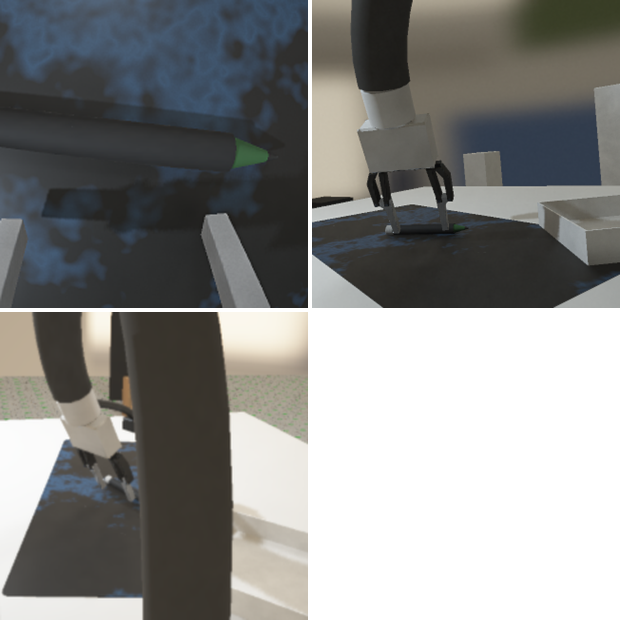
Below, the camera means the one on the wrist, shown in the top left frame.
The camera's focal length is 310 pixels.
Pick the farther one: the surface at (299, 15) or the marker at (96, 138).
The surface at (299, 15).

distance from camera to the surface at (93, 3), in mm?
115 mm.

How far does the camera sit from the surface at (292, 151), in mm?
133 mm.

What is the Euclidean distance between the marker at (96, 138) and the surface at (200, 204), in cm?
5.3 cm.

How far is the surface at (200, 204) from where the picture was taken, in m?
0.129 m.

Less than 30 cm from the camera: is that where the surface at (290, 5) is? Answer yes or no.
Yes.

